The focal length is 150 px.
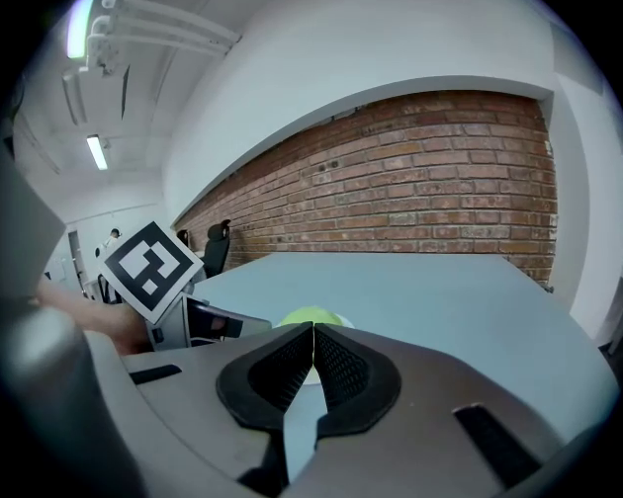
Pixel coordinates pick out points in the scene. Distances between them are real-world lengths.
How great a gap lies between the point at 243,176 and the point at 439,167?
1198mm

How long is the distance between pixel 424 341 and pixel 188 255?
0.32 m

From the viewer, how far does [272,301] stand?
15.01 inches

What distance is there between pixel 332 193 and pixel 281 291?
1.691ft

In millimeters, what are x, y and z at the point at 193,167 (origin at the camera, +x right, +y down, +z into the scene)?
(-1325, -910, 1295)

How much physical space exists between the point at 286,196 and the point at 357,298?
721 mm

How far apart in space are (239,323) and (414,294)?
13.90 inches

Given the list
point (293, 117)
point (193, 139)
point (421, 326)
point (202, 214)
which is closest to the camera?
point (421, 326)

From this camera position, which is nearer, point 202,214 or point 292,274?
point 292,274

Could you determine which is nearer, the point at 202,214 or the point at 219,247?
the point at 219,247

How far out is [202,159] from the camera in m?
1.13

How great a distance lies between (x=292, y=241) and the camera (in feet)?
2.99

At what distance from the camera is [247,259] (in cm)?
125.8

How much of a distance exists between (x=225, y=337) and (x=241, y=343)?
76 mm

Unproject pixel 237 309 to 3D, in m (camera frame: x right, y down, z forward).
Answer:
(-0.194, 0.160, 0.355)

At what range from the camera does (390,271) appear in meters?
0.44

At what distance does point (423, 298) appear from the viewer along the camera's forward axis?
0.27 m

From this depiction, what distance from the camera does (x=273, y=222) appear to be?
96.4 cm

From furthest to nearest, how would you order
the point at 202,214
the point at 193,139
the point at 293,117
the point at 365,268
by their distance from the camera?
the point at 202,214 → the point at 193,139 → the point at 293,117 → the point at 365,268

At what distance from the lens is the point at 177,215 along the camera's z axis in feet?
6.80

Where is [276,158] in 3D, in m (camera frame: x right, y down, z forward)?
(-0.216, -0.553, 0.819)

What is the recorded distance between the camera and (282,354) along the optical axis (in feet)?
0.23
